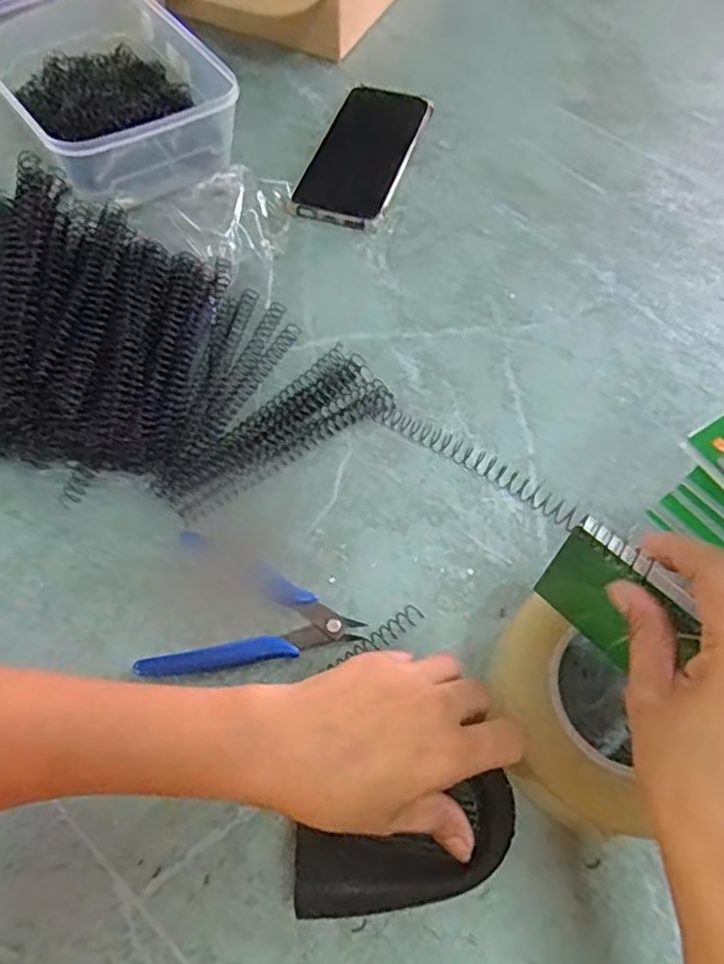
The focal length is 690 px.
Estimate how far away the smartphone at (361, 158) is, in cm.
59.4
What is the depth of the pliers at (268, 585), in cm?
40.7
